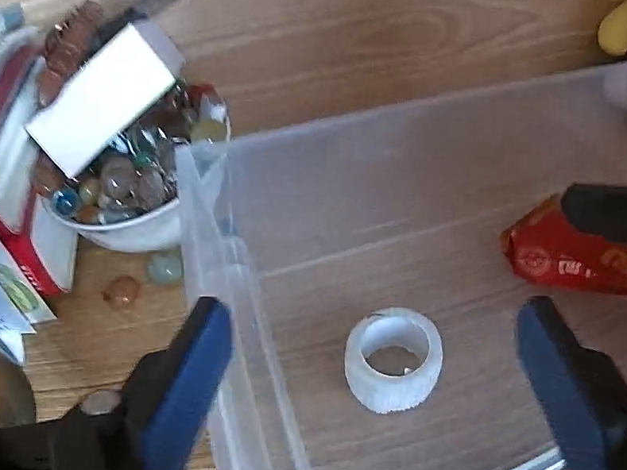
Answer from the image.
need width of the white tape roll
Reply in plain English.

Around 37 mm, I'd say.

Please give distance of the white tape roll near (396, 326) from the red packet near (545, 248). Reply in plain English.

The distance is about 78 mm.

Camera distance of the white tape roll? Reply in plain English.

Approximately 187 mm.

